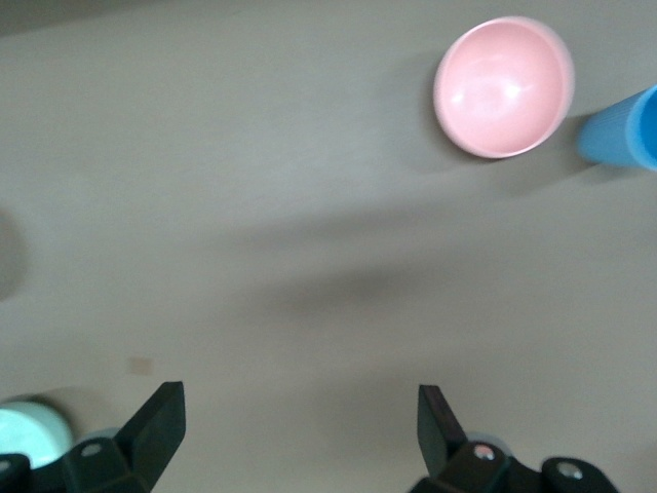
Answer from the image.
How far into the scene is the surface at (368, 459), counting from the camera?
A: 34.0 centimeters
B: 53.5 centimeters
B

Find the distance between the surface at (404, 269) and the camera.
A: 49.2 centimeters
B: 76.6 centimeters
A

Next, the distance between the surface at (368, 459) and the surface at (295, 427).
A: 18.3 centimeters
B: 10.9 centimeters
B

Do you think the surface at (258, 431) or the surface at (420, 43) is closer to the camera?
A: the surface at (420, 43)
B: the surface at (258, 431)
A

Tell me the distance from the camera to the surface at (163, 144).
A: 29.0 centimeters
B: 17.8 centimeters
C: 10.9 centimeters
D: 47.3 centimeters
D

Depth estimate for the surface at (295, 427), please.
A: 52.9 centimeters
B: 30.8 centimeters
A

